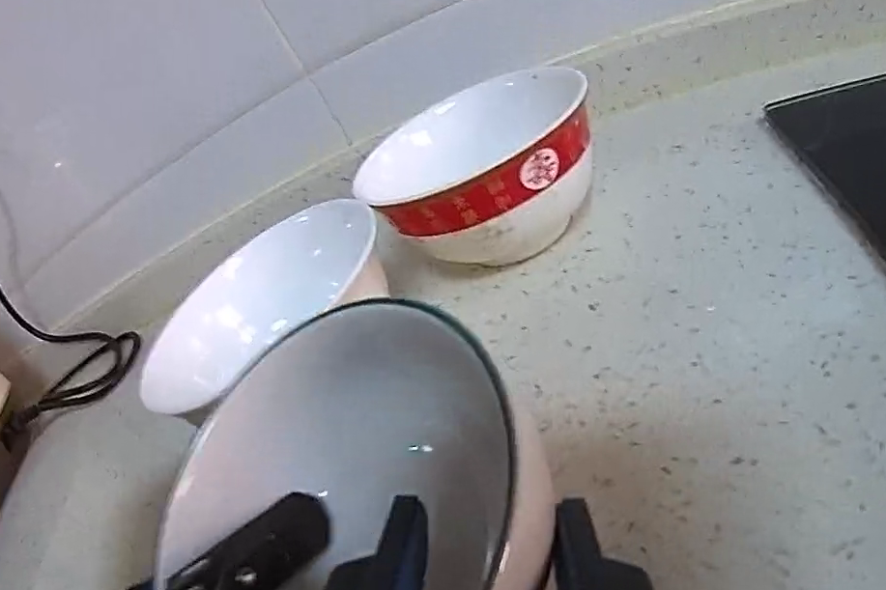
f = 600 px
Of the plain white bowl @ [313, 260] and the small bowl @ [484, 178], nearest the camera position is the small bowl.
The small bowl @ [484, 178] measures 7.9 cm across.
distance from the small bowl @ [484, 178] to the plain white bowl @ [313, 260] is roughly 8.5 cm
